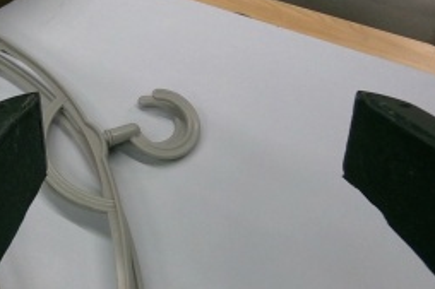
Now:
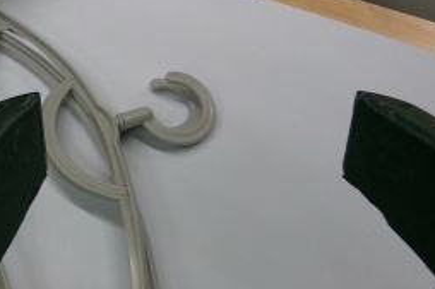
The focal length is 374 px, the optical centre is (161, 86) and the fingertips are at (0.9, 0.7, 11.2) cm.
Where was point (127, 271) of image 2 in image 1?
[114, 280]
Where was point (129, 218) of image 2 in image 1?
[116, 228]
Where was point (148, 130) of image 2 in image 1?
[135, 145]
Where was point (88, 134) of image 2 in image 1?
[77, 149]
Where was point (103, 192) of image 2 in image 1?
[91, 204]
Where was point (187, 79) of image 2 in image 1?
[173, 96]
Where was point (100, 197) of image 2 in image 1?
[88, 209]
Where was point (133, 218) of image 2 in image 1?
[120, 229]
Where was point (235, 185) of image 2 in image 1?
[220, 196]
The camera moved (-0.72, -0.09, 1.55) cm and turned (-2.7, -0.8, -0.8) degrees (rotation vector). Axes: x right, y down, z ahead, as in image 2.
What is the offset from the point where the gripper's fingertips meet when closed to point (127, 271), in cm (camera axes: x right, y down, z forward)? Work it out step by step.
Same point in image 1: (114, 280)
Lens distortion: small
Corrected for the turn = (114, 280) rotated by (2.7, 0.8, 0.8) degrees = (118, 257)
Disparity in y = 257 − 271 = -14 px
Pixels from centre = 257 − 86 = 171 px
Depth = (focal length × move down − pixels from centre × move ahead) / disparity = (374 × (-0.09) − 171 × 1.55) / (-14) = (-33.66 − 265.05) / (-14) = -298.71 / (-14) = 21.3 cm
Right of the camera = (x − centre x) × depth / focal length = (127 − 161) × 21.3 / 374 = -1.9 cm
Down from the camera = (y − centre y) × depth / focal length = (271 − 86) × 21.3 / 374 = 10.5 cm
Offset = (right, down, depth) − fingertips = (-1.9, 10.5, 21.3) − (0.9, 0.7, 11.2) = (-2.8, 9.8, 10.1) cm
If I closed now, would that point be between the fingertips? no
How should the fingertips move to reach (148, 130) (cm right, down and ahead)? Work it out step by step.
Same point in image 1: (135, 145)
Lens distortion: small
Corrected for the turn = (135, 145) rotated by (2.7, 0.8, 0.8) degrees = (140, 127)
Disparity in x = 140 − 148 = -8 px, too small to triangulate
Depth by eye ≈ 28.4 cm
Right of the camera = (x − centre x) × depth / focal length = (148 − 161) × 28.4 / 374 = -1.0 cm
Down from the camera = (y − centre y) × depth / focal length = (130 − 86) × 28.4 / 374 = 3.3 cm
Offset = (right, down, depth) − fingertips = (-1.0, 3.3, 28.4) − (0.9, 0.7, 11.2) = (-1.9, 2.6, 17.2) cm
If I closed now, would that point be between the fingertips? no
